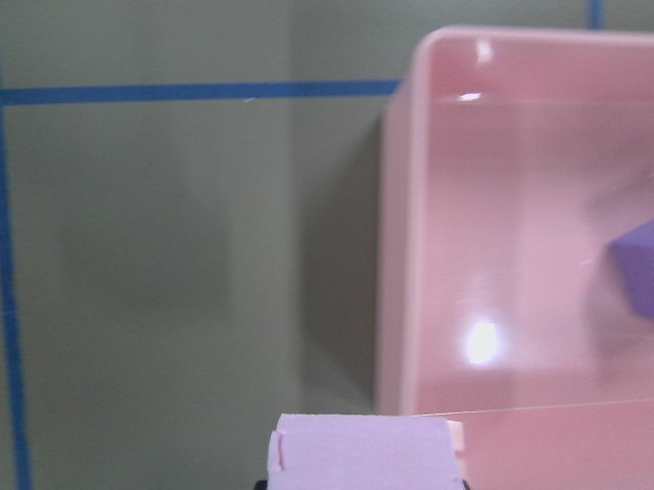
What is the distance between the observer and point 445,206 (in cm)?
35.6

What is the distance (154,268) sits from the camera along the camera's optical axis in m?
0.339

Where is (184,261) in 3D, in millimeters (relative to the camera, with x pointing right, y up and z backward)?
(-103, -11, -341)

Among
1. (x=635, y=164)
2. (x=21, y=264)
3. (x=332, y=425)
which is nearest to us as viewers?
(x=332, y=425)

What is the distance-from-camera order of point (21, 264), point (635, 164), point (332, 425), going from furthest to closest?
point (635, 164), point (21, 264), point (332, 425)

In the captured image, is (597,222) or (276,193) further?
(597,222)

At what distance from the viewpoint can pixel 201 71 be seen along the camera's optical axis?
0.332 metres

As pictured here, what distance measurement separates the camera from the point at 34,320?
0.331 meters

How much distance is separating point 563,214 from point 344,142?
0.179 meters

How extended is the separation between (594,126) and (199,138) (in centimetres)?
29.6

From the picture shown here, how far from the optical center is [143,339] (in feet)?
1.123

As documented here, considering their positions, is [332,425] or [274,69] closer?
[332,425]

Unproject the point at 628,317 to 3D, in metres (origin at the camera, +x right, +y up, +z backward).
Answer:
(0.237, -0.056, -0.372)

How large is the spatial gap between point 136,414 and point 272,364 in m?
0.104

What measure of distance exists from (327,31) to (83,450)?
1.155 ft

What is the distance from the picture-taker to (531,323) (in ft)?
1.192

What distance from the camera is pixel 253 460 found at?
1.185ft

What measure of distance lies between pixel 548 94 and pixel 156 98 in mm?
280

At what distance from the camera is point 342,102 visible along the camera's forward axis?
34.6 centimetres

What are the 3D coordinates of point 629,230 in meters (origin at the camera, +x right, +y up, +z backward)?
(0.237, 0.013, -0.370)

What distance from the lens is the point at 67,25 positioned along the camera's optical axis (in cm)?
31.8

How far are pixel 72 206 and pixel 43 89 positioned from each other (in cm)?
8.0
